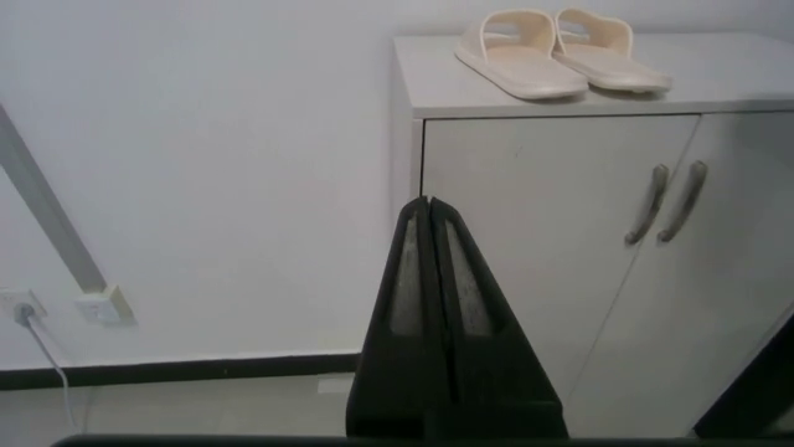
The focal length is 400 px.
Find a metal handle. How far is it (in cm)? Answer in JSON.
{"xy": [699, 169], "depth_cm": 41.3}
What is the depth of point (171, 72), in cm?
61.1
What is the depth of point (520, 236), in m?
0.451
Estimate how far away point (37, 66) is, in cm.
59.0
